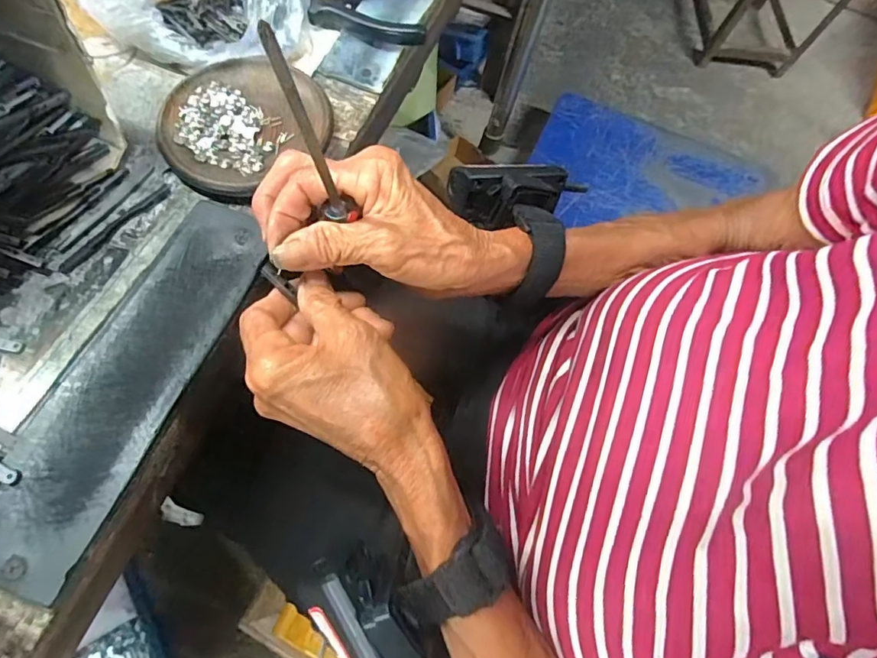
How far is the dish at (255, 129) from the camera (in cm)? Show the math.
Edges: (174, 174), (313, 80)
Actual span ≈ 11.4 cm
Span in the image = √((313 - 174)² + (174 - 80)²) = 168 px
Focal length ≈ 500 px
Depth = focal length × actual span / span in the image = 500 × 11.4 / 168 = 33.9 cm
